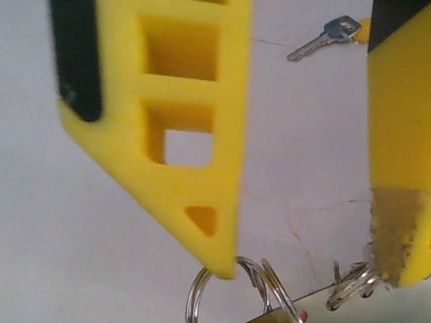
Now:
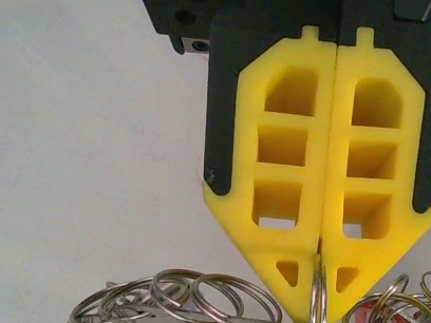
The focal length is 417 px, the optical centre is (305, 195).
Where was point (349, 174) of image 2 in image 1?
moved
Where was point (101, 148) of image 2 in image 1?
hidden
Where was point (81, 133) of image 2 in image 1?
hidden
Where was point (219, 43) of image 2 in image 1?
moved
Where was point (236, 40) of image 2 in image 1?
moved
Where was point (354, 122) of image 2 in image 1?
moved
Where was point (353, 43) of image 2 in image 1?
moved
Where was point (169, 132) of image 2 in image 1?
hidden
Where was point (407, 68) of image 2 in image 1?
moved
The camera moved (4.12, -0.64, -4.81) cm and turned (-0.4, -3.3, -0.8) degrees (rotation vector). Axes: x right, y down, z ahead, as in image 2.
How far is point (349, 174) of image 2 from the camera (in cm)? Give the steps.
In image 1: it moved, so can't triangulate
Depth by eye ≈ 9.8 cm
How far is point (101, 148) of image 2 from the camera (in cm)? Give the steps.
In image 1: hidden, so can't triangulate
Depth by eye ≈ 32.6 cm
